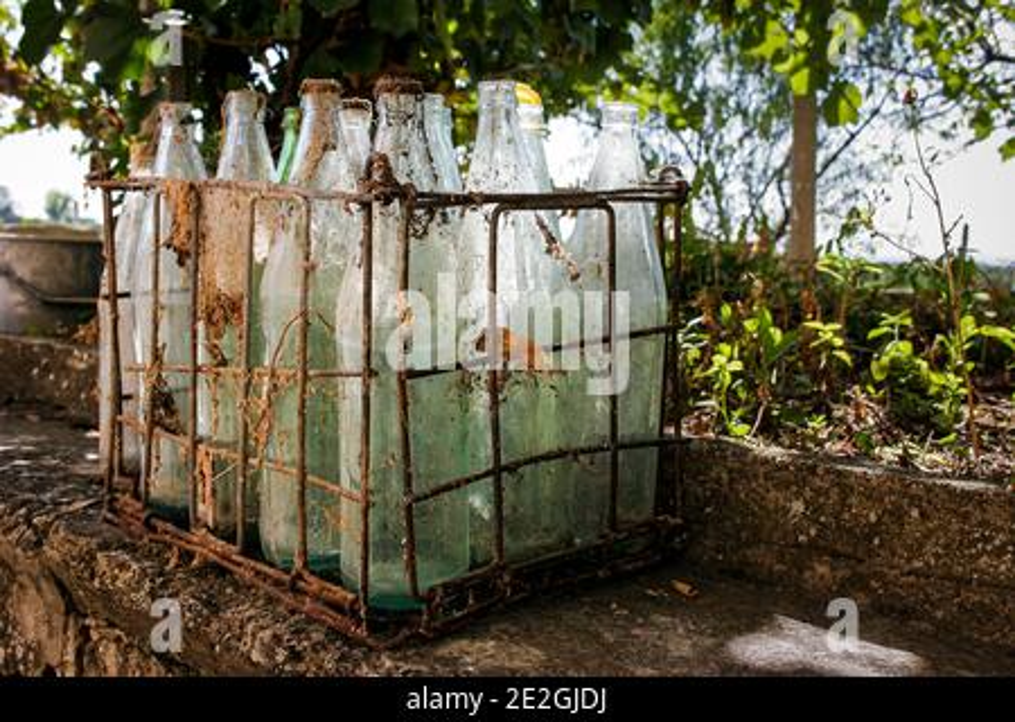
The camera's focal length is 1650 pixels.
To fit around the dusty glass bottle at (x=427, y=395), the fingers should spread 0.069 m.
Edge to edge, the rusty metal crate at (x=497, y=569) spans 0.369 m.
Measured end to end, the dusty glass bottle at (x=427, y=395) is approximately 0.320 m.
